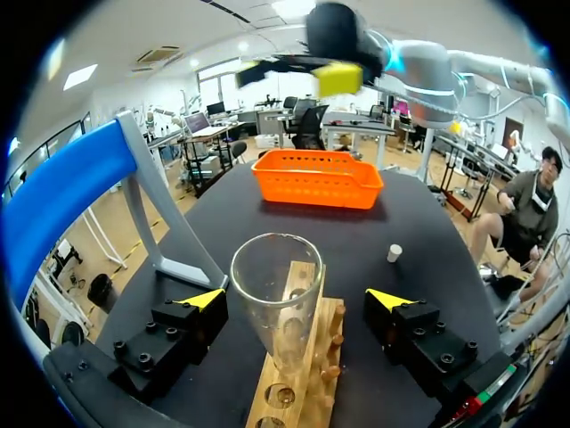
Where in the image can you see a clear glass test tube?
[276,290]

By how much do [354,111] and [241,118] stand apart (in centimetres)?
307.4

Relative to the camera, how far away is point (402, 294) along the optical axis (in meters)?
0.239

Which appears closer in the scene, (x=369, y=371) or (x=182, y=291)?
(x=369, y=371)

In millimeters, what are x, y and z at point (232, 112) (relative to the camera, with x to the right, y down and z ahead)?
(-1722, -3078, 4434)

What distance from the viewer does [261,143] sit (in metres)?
3.460

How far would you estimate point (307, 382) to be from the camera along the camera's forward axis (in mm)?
144

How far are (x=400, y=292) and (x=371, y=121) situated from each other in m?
2.078

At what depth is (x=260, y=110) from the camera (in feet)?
11.927

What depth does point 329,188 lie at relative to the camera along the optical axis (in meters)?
0.392

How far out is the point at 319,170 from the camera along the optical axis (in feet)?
1.689

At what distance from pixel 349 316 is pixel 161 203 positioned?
27.2 cm

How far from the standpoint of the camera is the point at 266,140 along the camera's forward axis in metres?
3.396

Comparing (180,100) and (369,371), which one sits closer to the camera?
(369,371)

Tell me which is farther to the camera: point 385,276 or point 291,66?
point 385,276

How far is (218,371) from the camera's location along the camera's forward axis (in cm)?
16.4

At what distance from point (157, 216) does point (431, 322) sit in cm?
245.9

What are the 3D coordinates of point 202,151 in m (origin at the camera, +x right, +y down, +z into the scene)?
(-1.412, -1.105, 2.512)
